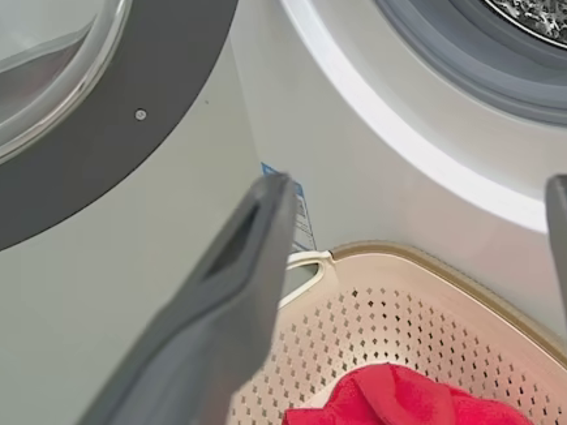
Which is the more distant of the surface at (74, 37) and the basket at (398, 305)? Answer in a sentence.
Measured from the camera, the farther of the surface at (74, 37) and the basket at (398, 305) is the basket at (398, 305).
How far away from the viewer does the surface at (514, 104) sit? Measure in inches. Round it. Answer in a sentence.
The surface at (514, 104) is at a depth of 16 inches.
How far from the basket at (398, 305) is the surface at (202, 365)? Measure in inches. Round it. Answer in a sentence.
Measured point to point, the surface at (202, 365) and the basket at (398, 305) are 20 inches apart.
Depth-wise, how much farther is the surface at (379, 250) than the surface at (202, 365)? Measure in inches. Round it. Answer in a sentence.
The extra depth of the surface at (379, 250) over the surface at (202, 365) is 19 inches.
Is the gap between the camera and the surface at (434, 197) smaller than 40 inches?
Yes.
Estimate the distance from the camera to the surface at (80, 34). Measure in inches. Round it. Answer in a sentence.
The distance between the camera and the surface at (80, 34) comes out to 16 inches.
